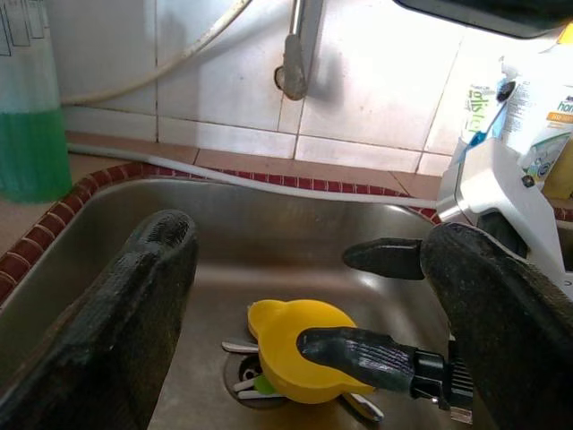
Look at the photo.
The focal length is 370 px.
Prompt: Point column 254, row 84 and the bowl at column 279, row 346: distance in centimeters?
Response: 31.9

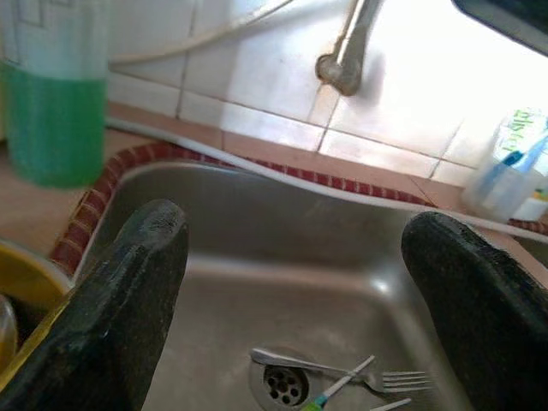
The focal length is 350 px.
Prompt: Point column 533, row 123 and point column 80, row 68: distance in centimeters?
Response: 44.4

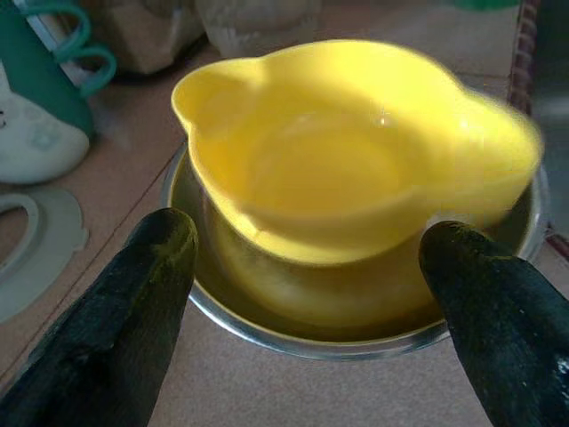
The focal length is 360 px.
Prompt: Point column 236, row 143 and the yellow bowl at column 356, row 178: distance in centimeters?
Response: 5.9

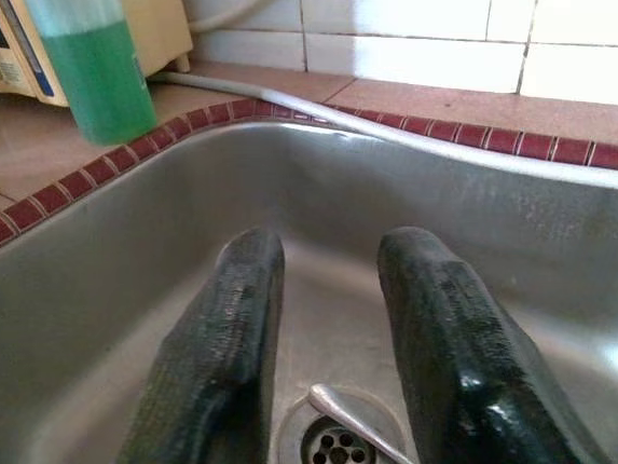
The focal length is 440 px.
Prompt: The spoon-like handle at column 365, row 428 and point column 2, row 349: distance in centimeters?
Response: 23.7

